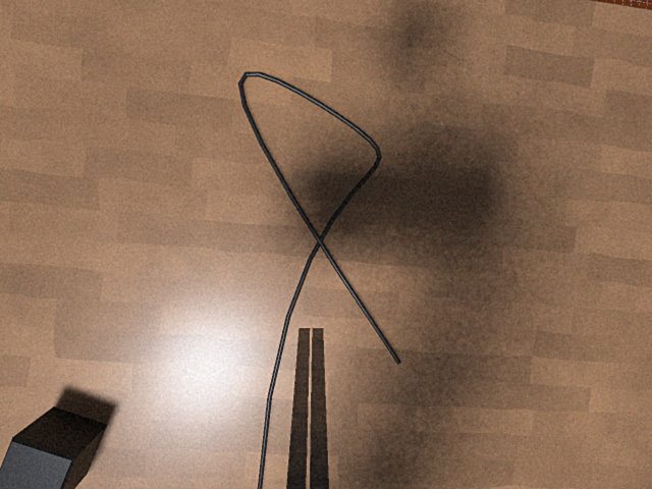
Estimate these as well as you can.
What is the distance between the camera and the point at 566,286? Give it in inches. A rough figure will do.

About 10 in

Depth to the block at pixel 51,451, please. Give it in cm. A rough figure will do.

About 19 cm

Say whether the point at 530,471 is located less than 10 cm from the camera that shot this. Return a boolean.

False

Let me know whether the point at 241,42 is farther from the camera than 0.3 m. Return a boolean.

False

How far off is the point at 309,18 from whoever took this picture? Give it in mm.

About 217 mm

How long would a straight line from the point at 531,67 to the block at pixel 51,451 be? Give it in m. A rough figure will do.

About 0.36 m

